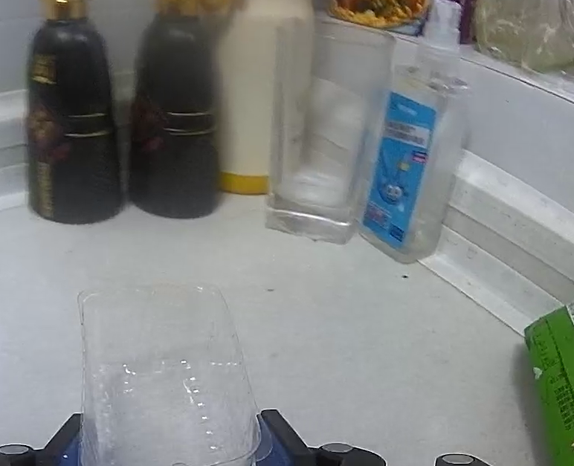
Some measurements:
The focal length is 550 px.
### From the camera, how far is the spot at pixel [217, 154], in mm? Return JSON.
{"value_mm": 309}

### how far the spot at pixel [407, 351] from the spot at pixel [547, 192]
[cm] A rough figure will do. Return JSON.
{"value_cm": 11}

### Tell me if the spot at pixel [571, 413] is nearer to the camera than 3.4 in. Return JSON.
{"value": false}

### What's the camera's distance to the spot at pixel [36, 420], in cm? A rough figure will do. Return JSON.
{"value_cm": 17}

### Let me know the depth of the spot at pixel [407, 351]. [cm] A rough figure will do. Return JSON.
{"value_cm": 24}

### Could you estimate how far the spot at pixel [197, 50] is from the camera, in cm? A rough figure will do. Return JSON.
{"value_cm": 27}

